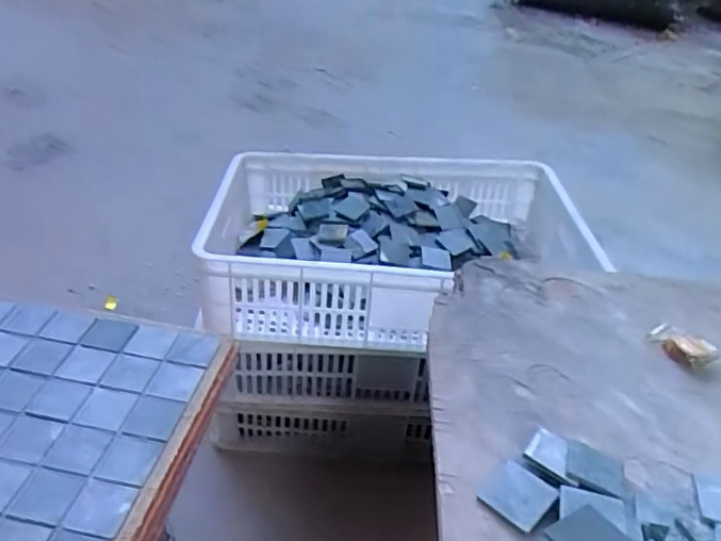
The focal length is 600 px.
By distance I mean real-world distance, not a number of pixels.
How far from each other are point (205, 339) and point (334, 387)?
37.8cm

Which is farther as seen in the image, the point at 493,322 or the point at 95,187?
the point at 95,187

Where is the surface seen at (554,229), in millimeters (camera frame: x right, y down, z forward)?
(357, -75, 1118)

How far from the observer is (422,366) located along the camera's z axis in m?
1.002

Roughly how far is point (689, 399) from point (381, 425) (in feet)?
1.858

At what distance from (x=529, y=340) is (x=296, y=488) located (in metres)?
0.610

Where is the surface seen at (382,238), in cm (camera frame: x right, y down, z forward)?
(3.9, -5.7, 105.8)

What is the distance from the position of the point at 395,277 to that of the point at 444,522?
0.396 m

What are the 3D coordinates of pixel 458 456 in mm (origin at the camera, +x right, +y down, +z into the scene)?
(91, 173, 564)

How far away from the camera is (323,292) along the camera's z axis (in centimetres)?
90.2

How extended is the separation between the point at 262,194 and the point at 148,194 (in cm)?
91.0

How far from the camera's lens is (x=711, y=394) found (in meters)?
0.648

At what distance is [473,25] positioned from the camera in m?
2.345

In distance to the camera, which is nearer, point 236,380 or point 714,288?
point 714,288

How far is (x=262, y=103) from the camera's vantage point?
7.090ft

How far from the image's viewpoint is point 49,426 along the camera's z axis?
0.607 m

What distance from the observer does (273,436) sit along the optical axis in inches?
44.67

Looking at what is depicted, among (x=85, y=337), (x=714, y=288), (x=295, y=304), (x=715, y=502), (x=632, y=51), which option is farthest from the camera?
(x=632, y=51)

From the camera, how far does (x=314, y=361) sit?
1010mm

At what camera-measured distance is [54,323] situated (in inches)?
28.11

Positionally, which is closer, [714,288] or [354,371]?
[714,288]

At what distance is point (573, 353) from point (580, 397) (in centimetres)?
6.8

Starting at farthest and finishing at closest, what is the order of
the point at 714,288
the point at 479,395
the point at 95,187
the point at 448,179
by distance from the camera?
the point at 95,187 → the point at 448,179 → the point at 714,288 → the point at 479,395
